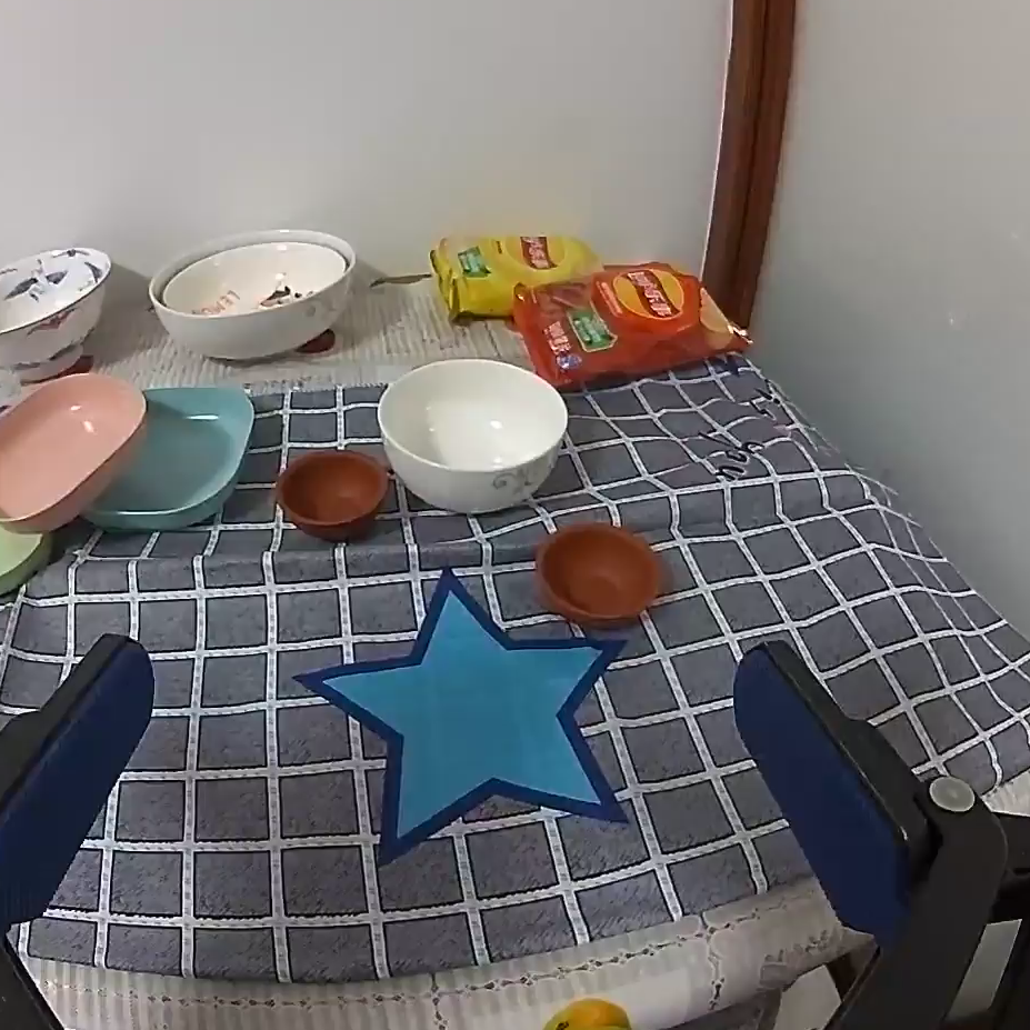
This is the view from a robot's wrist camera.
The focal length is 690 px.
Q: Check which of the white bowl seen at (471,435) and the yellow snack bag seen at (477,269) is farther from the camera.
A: The yellow snack bag is further away.
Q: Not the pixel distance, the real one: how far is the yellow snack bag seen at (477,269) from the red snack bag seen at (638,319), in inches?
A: roughly 6.5 inches
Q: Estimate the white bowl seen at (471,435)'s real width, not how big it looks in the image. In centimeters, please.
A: Maybe 11.9 centimeters.
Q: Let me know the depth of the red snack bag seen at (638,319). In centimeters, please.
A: 55.5 centimeters, roughly.
